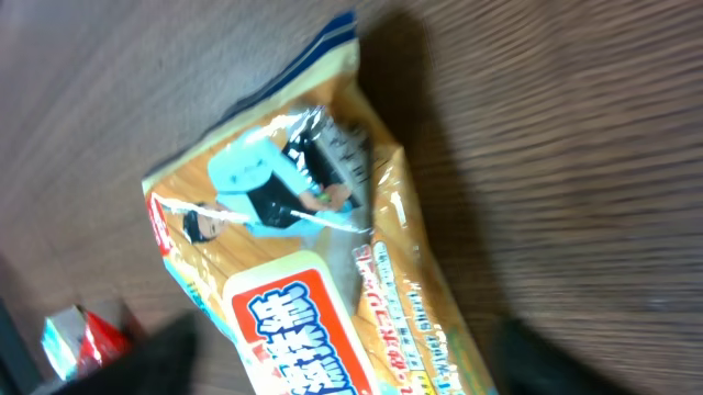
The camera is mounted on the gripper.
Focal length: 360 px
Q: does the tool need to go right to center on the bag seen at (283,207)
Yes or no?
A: no
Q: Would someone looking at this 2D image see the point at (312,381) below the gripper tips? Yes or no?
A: yes
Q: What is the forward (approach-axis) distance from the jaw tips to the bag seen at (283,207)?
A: 44 mm
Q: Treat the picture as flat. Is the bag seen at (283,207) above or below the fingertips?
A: above
